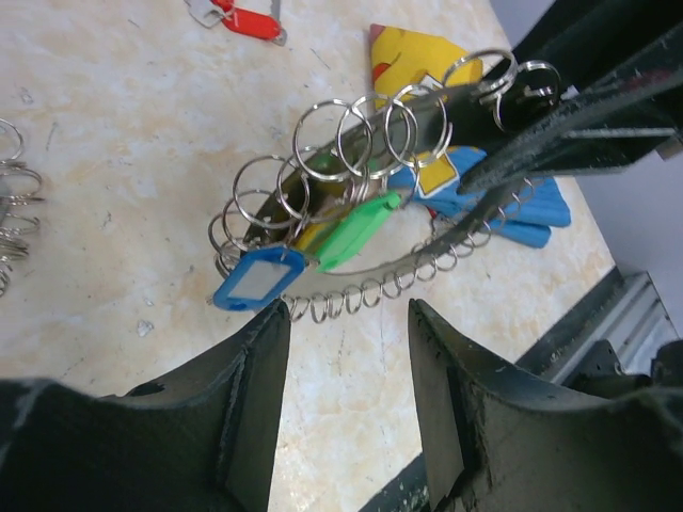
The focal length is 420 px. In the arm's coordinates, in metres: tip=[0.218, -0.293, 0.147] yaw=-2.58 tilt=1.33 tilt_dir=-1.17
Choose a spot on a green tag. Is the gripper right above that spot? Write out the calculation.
Green tag: pixel (368, 216)
Where the gripper would land: (230, 361)
Error right in the picture ≈ -0.009 m, after correcting for the viewing angle (in raw pixels, the point is right of the landing spot)
Error up in the picture ≈ 0.023 m
Picture right, in the arm's axes = (cos(yaw), sin(yaw)) = (cos(-2.58), sin(-2.58)) = (-0.846, -0.533)
Picture up, in the arm's axes = (-sin(yaw), cos(yaw)) = (0.533, -0.846)
Move = error right · picture right + error up · picture up = -0.009 · (-0.846, -0.533) + 0.023 · (0.533, -0.846) = (0.020, -0.015) m
Target = tip + move = (0.218, -0.293) + (0.020, -0.015) = (0.238, -0.308) m
Length of the move = √(0.020² + (-0.015)²) = 0.025 m
Lined up (within 0.02 m)? 0.025 ≥ 0.02, so no
